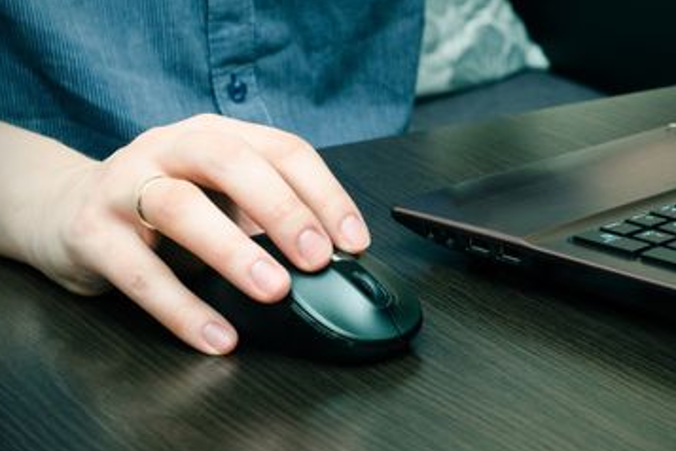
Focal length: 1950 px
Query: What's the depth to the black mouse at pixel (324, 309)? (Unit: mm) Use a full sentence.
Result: The range from the camera to the black mouse at pixel (324, 309) is 850 mm.
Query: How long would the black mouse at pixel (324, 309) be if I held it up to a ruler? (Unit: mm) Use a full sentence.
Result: In the real world, the longest dimension of the black mouse at pixel (324, 309) is about 102 mm.
